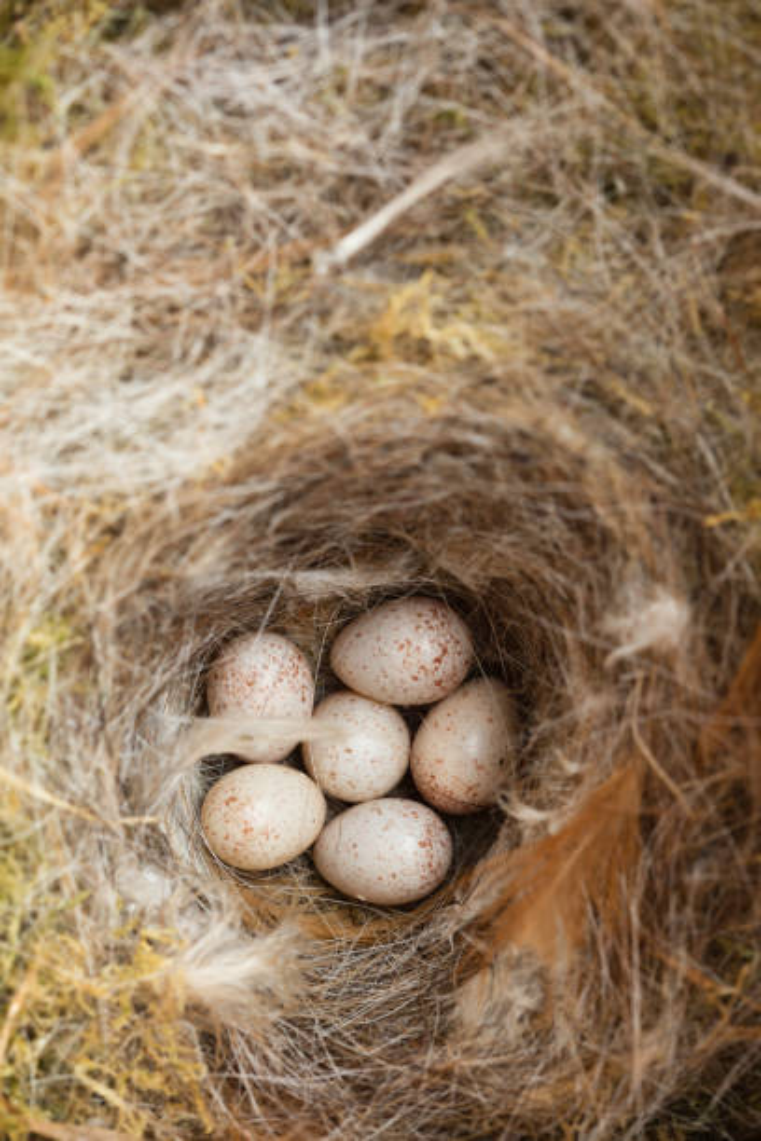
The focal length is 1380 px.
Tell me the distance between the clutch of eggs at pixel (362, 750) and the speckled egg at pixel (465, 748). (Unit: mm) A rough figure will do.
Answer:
12 millimeters
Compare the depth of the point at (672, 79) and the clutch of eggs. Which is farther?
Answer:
The clutch of eggs
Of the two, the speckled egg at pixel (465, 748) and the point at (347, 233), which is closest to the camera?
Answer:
The point at (347, 233)
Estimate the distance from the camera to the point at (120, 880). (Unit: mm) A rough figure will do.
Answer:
145 millimeters
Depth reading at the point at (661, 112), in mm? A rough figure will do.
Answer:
135 millimeters
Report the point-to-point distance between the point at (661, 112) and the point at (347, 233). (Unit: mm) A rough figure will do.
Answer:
33 millimeters
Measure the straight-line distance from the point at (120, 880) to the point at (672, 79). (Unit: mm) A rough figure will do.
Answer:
99 millimeters
